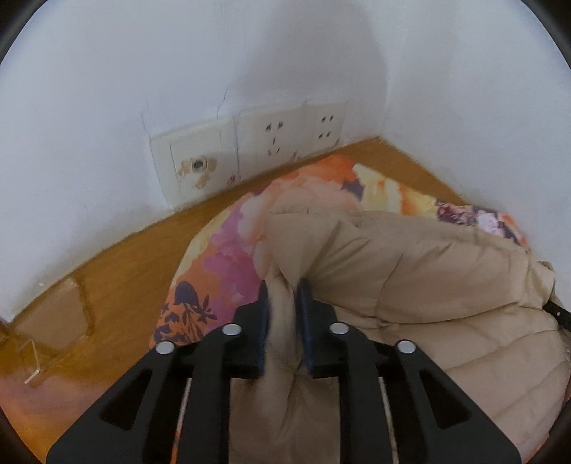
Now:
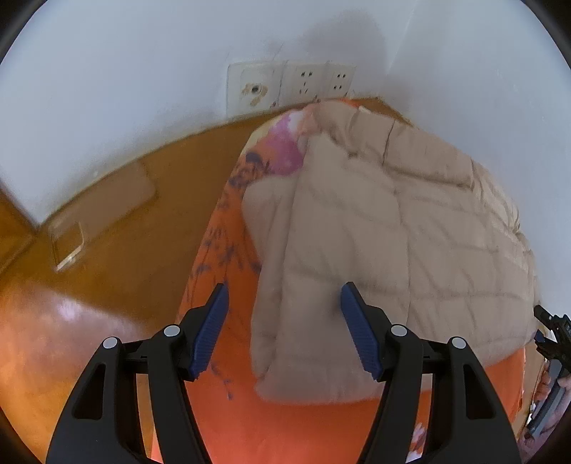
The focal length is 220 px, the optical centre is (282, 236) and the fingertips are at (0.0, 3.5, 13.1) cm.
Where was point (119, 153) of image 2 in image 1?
[57, 265]
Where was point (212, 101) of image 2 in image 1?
[143, 191]
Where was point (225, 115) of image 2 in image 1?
[167, 206]
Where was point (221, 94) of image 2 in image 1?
[152, 180]
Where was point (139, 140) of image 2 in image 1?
[70, 252]
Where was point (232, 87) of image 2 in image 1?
[162, 169]
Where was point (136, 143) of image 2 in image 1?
[68, 256]
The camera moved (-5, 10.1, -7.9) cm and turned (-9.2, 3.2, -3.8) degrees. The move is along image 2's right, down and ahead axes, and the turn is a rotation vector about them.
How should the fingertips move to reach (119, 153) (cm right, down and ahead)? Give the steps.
In image 1: (57, 265)
Lens distortion: too large to triangulate
Depth by eye ≈ 20.9 cm
Right of the camera ≈ -21.0 cm
Down from the camera ≈ -10.6 cm
From the fingertips = (right, down, depth) − fingertips = (-21.0, -10.6, 20.9) − (0.0, 3.5, 13.1) = (-21.0, -14.1, 7.8) cm
Between the fingers? no
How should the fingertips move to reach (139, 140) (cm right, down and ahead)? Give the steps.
In image 1: (70, 252)
Lens distortion: too large to triangulate
Depth by eye ≈ 21.7 cm
Right of the camera ≈ -18.3 cm
Down from the camera ≈ -12.3 cm
From the fingertips = (right, down, depth) − fingertips = (-18.3, -12.3, 21.7) − (0.0, 3.5, 13.1) = (-18.3, -15.8, 8.6) cm
Between the fingers? no
